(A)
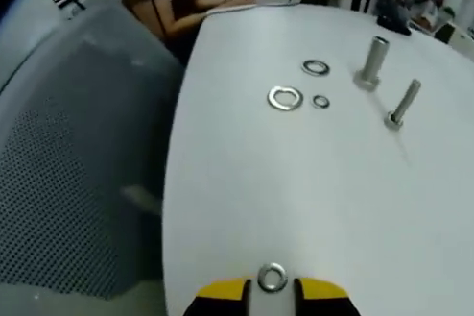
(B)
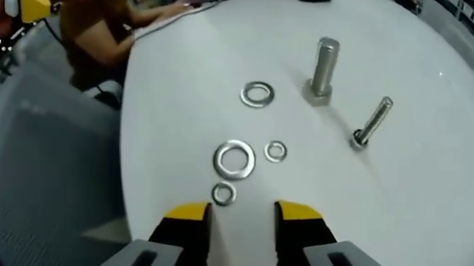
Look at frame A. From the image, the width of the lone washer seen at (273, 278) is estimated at 19 millimetres.
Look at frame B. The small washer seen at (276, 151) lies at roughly 149 millimetres from the camera.
